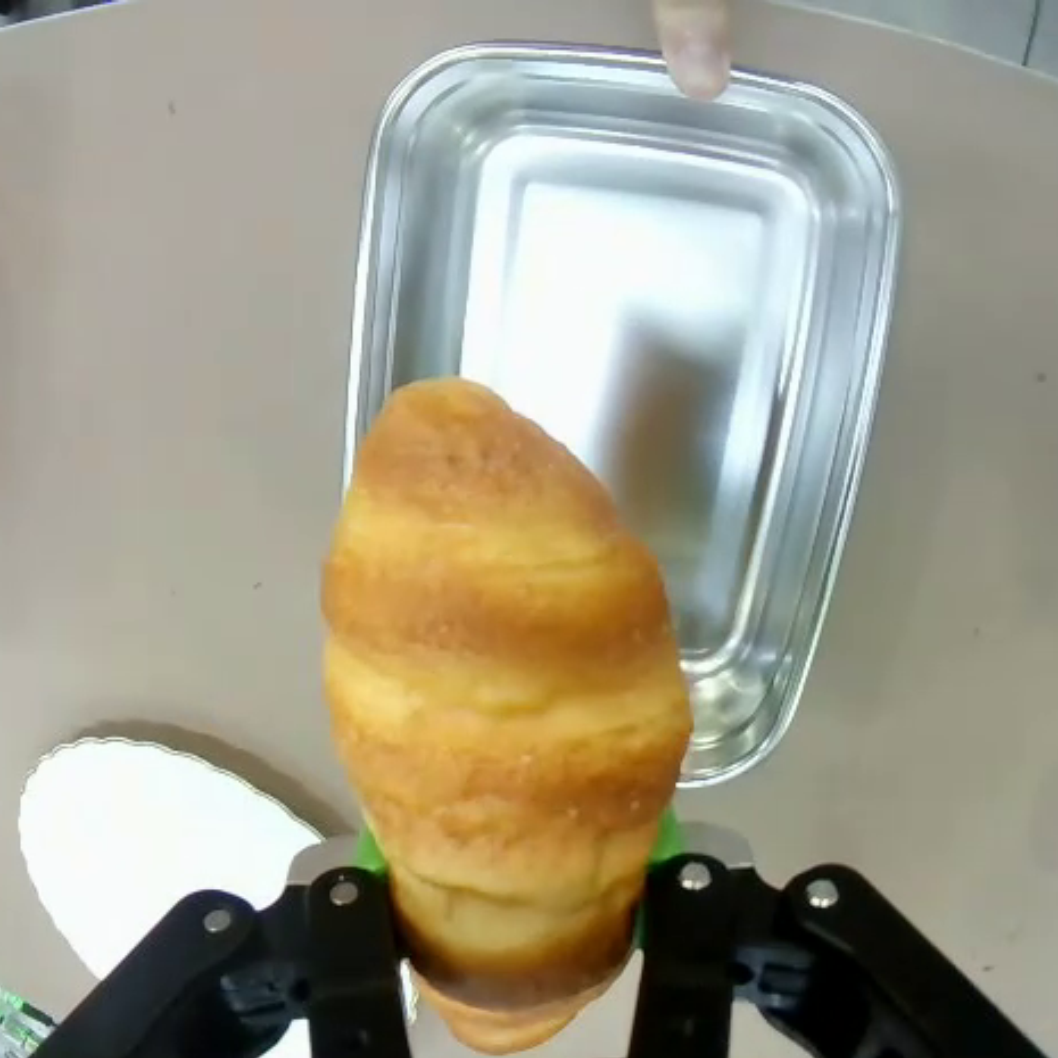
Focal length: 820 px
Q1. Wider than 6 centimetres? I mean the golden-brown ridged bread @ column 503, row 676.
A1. No.

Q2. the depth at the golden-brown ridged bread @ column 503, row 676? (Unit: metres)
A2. 0.095 metres or so.

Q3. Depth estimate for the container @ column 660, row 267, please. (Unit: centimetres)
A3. 22.6 centimetres, roughly.

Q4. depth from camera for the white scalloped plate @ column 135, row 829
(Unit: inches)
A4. Maybe 13.7 inches.

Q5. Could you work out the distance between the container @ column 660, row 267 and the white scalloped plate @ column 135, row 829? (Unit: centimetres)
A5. Looks like 32.4 centimetres.

